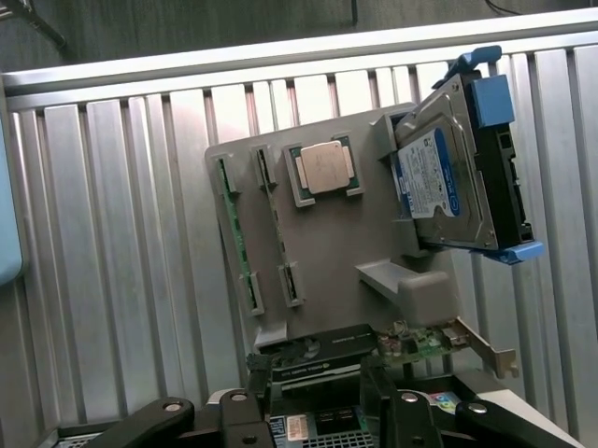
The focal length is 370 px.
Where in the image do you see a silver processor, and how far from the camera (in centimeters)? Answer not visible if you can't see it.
324,169, 33.4 centimeters
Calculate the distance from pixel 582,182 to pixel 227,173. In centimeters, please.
34.9 centimeters
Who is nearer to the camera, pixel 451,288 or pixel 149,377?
pixel 451,288
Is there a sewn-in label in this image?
nope
